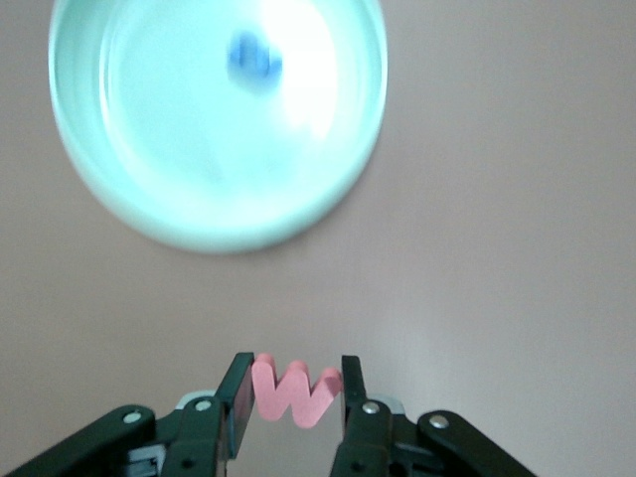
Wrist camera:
Please tell me the depth of the spot at 10,228 as seen from the camera.
Options: 261 mm | 371 mm
-> 261 mm
Which of the spot at 107,433 and the green plate at 333,174 is the camera farther from?
Options: the green plate at 333,174 | the spot at 107,433
-> the green plate at 333,174
400 mm — is the spot at 511,371 closer than that to the camera?
Options: Yes | No
-> Yes
I want to know how far the spot at 511,371 is from the green plate at 333,174.
Options: 96 mm | 185 mm
-> 185 mm
